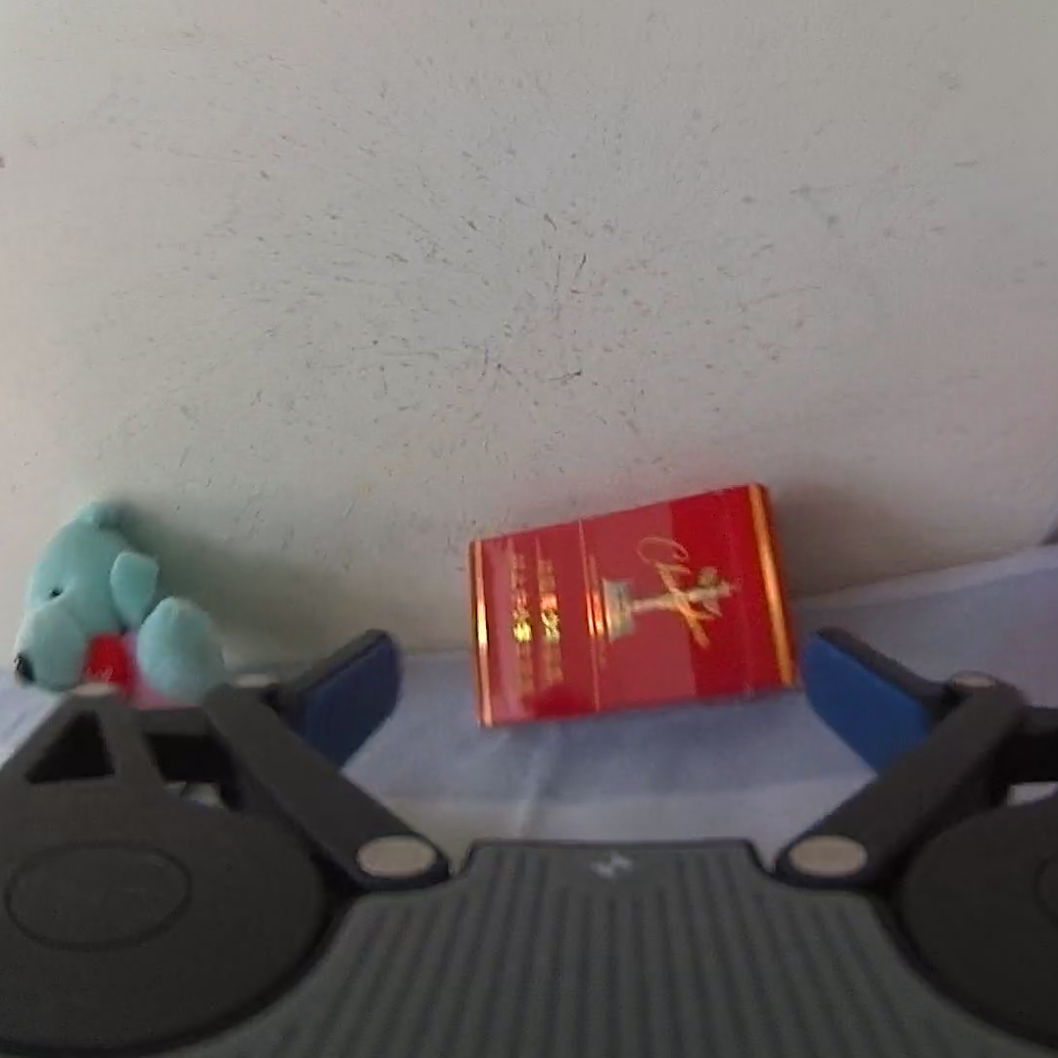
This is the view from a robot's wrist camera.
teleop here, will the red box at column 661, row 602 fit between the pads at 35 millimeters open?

No.

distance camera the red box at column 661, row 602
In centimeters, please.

The depth is 18.0 centimeters.

